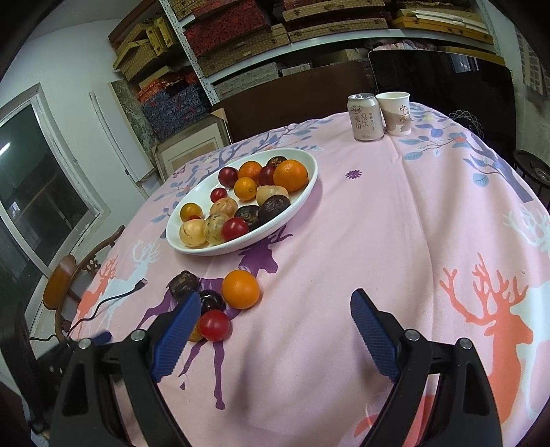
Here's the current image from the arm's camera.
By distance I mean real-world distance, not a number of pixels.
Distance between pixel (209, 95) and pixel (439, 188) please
51 in
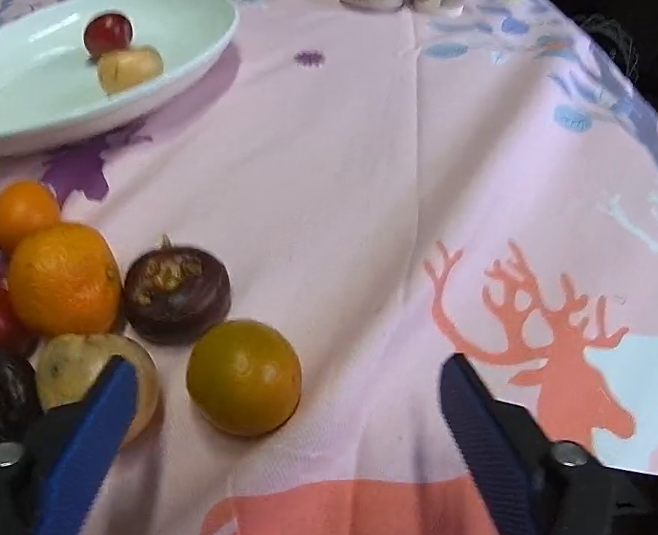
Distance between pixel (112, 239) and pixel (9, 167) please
4 in
